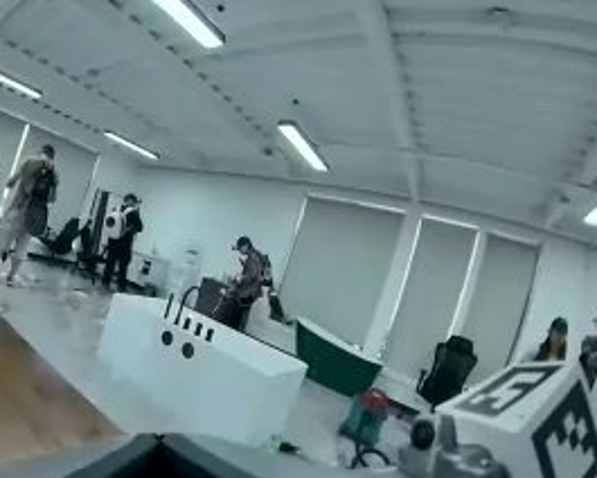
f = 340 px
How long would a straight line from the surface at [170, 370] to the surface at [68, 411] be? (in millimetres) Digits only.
1716
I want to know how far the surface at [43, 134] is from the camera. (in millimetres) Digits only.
3596
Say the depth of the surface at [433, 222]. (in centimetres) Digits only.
466.9
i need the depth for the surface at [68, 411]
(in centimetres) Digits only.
45.1
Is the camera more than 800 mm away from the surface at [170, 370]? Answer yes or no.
Yes
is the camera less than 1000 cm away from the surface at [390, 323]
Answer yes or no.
Yes
